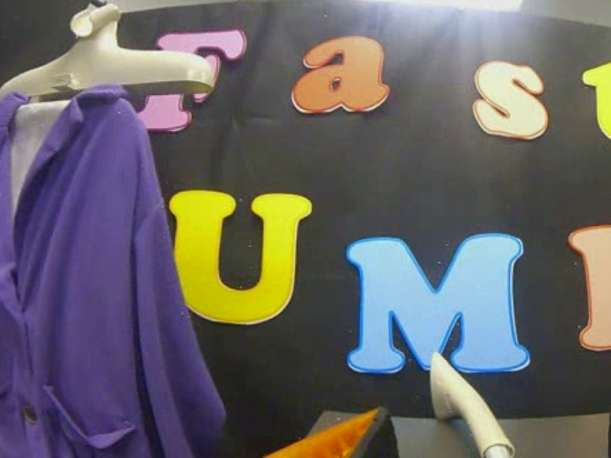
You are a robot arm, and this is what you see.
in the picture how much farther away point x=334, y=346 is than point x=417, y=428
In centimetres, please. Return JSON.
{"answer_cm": 31.8}
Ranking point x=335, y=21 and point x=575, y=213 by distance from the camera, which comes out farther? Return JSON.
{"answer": "point x=335, y=21"}
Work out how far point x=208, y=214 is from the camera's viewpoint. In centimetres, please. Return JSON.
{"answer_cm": 95.9}
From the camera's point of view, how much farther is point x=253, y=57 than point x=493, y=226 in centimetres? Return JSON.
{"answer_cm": 20.1}
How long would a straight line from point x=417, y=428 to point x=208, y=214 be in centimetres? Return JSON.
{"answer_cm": 63.8}
